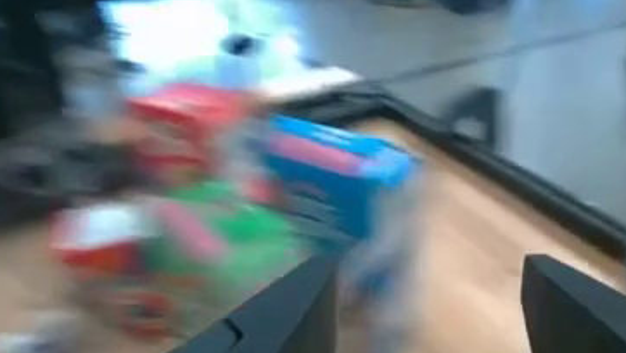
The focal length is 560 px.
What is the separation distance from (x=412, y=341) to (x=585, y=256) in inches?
5.87

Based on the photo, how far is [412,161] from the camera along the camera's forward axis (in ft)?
0.909

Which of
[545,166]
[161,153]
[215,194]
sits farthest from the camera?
[545,166]

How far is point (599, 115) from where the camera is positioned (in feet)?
8.012

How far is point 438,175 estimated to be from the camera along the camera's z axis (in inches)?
19.79

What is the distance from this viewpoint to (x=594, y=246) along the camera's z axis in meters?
0.389

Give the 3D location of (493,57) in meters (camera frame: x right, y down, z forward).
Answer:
(1.079, -0.708, 3.238)

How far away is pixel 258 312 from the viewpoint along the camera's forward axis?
7.9 cm

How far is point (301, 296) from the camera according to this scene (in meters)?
0.083

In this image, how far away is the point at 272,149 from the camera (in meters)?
0.293

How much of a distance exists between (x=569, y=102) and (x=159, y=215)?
2.705 meters

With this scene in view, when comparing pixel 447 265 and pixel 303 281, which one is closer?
pixel 303 281

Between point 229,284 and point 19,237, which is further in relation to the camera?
point 19,237

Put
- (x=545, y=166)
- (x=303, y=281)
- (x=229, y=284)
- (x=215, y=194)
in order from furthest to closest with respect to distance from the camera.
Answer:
1. (x=545, y=166)
2. (x=215, y=194)
3. (x=229, y=284)
4. (x=303, y=281)

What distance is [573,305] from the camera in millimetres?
78

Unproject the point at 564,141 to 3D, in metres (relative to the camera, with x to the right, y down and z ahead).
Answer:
(1.067, -0.151, 2.262)

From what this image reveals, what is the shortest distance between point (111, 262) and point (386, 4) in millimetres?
4382

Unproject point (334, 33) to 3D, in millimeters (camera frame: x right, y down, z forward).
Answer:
(156, -970, 3833)

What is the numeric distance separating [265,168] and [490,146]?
33.1cm

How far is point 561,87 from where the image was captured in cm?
276.6

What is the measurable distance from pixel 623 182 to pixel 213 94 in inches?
78.25

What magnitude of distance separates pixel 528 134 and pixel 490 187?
2051 mm

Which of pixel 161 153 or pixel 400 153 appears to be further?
pixel 161 153
